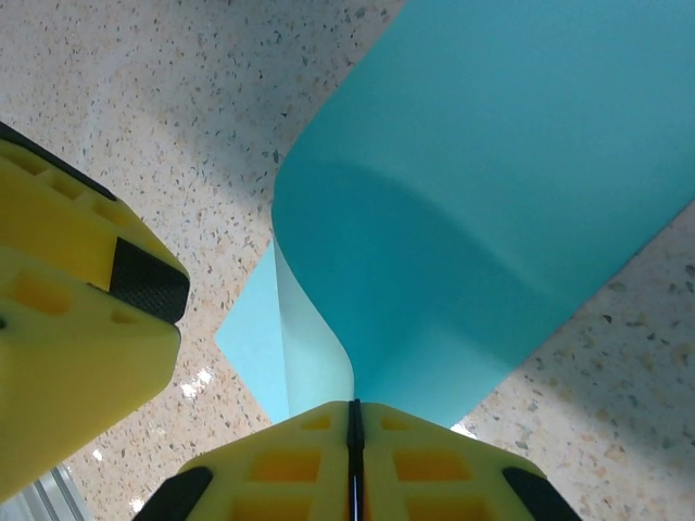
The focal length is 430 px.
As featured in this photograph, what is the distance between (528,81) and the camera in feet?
0.374

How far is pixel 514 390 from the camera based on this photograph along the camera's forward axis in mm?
119

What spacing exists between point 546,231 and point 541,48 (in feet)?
0.160

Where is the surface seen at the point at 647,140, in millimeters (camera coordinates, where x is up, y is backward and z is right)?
(30, -100, 71)

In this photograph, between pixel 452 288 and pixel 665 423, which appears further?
pixel 452 288

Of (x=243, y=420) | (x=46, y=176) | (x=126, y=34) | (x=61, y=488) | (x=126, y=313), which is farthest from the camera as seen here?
(x=61, y=488)

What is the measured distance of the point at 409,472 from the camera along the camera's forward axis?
7.0 cm

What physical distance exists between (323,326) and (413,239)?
0.047 metres

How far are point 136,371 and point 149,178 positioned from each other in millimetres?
157

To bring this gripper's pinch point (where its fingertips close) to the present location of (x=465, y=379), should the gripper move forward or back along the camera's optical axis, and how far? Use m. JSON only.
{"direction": "forward", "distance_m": 0.033}

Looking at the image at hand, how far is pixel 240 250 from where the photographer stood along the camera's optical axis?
0.586 ft

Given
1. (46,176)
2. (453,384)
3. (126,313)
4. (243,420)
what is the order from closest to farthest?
(126,313) < (46,176) < (453,384) < (243,420)

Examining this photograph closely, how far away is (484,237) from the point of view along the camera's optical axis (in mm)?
122

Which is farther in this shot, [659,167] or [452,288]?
[452,288]

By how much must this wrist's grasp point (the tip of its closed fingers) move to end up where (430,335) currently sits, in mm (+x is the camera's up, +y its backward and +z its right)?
(13, -39, 24)

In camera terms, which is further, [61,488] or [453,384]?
[61,488]

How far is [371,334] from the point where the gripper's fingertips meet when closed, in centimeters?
5.2

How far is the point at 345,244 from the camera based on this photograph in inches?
5.83

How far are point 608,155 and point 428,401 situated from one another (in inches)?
3.35

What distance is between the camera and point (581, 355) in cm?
10.9

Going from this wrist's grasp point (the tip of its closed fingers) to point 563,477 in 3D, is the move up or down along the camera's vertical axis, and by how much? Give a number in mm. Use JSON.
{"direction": "down", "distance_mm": 22}

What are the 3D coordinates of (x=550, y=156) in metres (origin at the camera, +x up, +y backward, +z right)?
(0.029, -0.112, 0.053)

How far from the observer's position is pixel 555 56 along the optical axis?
110 mm

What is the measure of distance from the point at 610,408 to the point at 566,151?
0.218 ft

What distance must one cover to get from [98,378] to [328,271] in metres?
0.088

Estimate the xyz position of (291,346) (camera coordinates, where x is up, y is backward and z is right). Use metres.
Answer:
(-0.032, -0.164, -0.022)

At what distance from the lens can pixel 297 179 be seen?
160 mm
